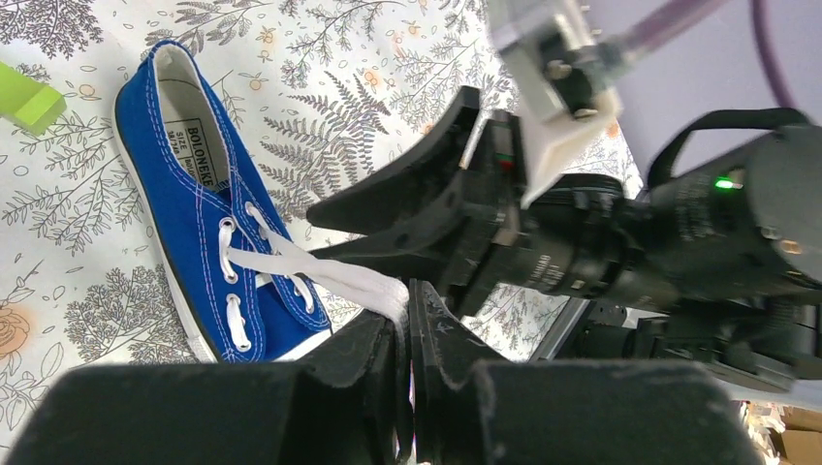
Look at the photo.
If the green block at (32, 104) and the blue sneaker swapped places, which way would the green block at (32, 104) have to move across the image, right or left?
right
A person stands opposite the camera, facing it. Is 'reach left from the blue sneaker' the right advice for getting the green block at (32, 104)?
no
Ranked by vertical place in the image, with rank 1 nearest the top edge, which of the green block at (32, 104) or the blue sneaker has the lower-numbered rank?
the green block
